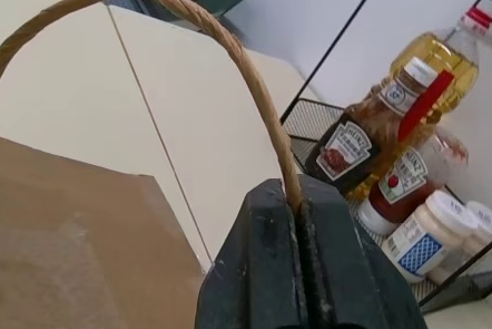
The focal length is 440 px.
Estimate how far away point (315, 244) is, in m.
0.069
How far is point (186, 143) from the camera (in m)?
0.485
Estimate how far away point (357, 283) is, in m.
0.063
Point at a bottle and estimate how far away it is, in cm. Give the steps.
Location: (361, 141)
Edges: (351, 104), (397, 144)
Span in the image = √((397 - 351)² + (144 - 104)²) = 61 px
Real span ≈ 7.0 cm
Distance from the camera = focal length · real span / span in the image = 440 · 7.0 / 61 = 50.5 cm
